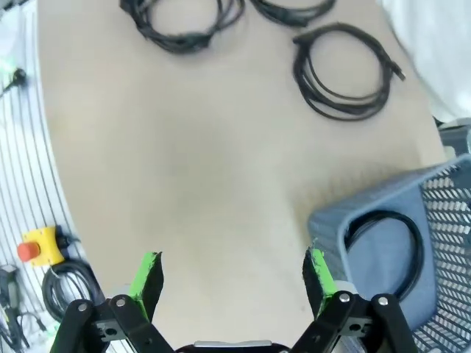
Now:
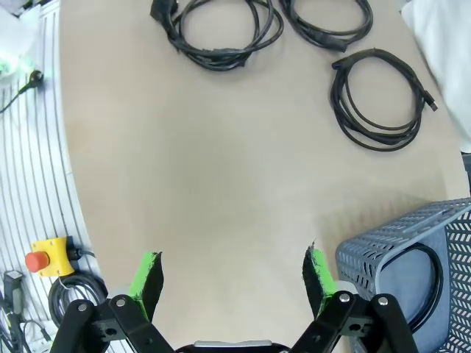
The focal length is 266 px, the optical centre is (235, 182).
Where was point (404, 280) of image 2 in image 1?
[382, 249]
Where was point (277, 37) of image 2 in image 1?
[238, 16]
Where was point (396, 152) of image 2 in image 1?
[364, 122]
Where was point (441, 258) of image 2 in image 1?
[421, 227]
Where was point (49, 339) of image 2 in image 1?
[45, 329]
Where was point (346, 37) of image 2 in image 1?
[308, 13]
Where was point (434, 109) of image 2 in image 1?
[402, 78]
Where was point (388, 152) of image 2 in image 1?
[356, 122]
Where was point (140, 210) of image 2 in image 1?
[117, 190]
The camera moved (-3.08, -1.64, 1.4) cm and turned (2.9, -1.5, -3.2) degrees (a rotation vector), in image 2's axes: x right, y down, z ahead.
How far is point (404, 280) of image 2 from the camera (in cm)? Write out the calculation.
Match in image 1: (382, 249)
Lens distortion: too large to triangulate
Depth by eye ≈ 32.1 cm
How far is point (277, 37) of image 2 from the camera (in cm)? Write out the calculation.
Match in image 1: (238, 16)
Lens distortion: too large to triangulate
Depth by eye ≈ 31.3 cm
